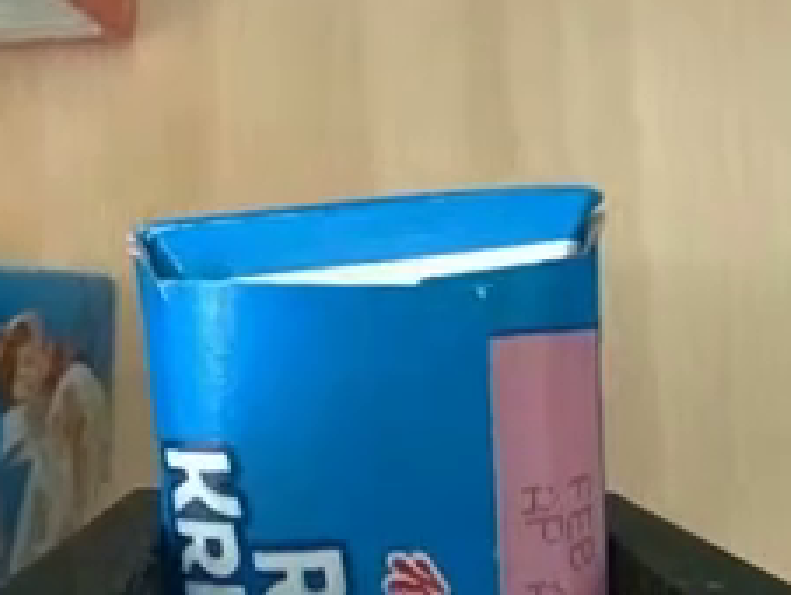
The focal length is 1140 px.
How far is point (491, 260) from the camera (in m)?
0.087
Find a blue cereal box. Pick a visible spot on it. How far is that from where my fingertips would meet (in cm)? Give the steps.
Where the fingertips would meet: at (377, 538), depth ≈ 11.0 cm
Blue cereal box: at (369, 327), depth ≈ 8.6 cm
Forward = object depth - fingertip depth = 8.6 - 11.0 = -2.4 cm
Right of the fingertips ≈ -0.3 cm
Down from the fingertips ≈ -2.0 cm
Total distance = √(forward² + right² + down²) = √((-2.4)² + (-0.3)² + (-2.0)²) = 3.1 cm
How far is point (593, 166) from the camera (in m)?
0.211
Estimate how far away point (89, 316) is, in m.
0.208
